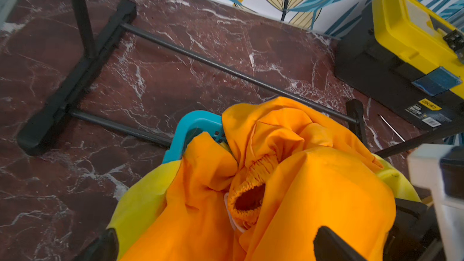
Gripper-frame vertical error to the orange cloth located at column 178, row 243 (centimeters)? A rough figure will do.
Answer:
9cm down in the tool frame.
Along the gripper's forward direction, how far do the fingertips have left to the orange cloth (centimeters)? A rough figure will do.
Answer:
6cm more.
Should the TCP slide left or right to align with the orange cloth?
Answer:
Pretty sure it's left.
